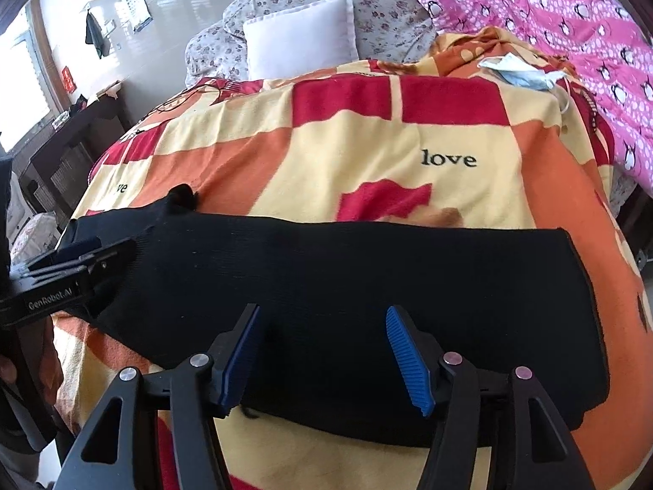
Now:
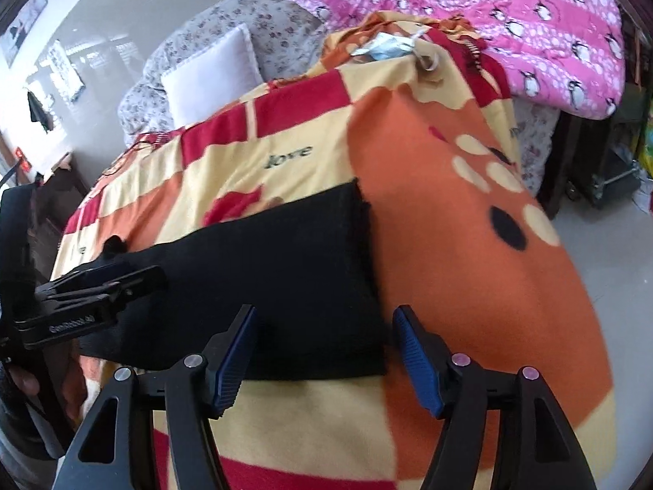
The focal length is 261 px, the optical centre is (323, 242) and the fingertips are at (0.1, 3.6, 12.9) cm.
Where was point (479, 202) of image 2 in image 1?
[631, 284]
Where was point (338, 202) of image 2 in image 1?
[563, 254]
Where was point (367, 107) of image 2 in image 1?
[532, 138]
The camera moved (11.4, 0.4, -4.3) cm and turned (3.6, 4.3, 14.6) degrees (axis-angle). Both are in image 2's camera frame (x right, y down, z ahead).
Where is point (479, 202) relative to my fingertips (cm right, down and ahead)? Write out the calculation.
Same point in image 1: (631, 284)
Lens distortion: too large to triangulate
Depth by eye ≈ 13.3 cm
Right of the camera ≈ 9.3 cm
Down from the camera ≈ -2.4 cm
Offset = (right, down, depth) − fingertips = (9.3, -2.4, 13.3) − (0.1, 3.6, 12.9) = (9.2, -6.0, 0.4) cm
If I closed now, would that point be between the fingertips? no
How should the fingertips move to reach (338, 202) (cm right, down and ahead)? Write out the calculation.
Same point in image 1: (563, 254)
Lens distortion: too large to triangulate
Depth by eye ≈ 15.4 cm
Right of the camera = (x − centre x) × depth / focal length = (338 − 323) × 15.4 / 261 = 0.9 cm
Down from the camera = (y − centre y) × depth / focal length = (202 − 242) × 15.4 / 261 = -2.4 cm
Offset = (right, down, depth) − fingertips = (0.9, -2.4, 15.4) − (0.1, 3.6, 12.9) = (0.8, -6.0, 2.5) cm
If I closed now, would that point be between the fingertips? no
